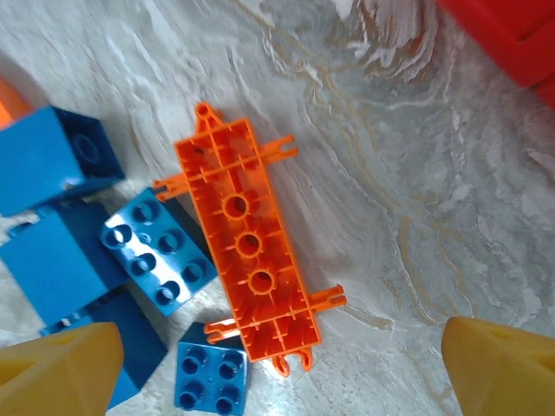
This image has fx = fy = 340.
Please report the distance between the lens and the small square blue brick at (211, 377). Use cm. Leave out the unit.
14.6
Checking: how far is the surface at (151, 51) from my camera right now (cm)? Leave out the unit.
15.3
What distance is there between the long orange-red plate at (247, 243) and the small square blue brick at (211, 377) (cm)? Leave out the unit.
6.2
depth from camera for the long orange-red plate at (247, 243)
Use cm. Leave out the unit.
14.2
Need to know the nearer one: the surface at (30, 393) or the surface at (519, 161).
surface at (30, 393)
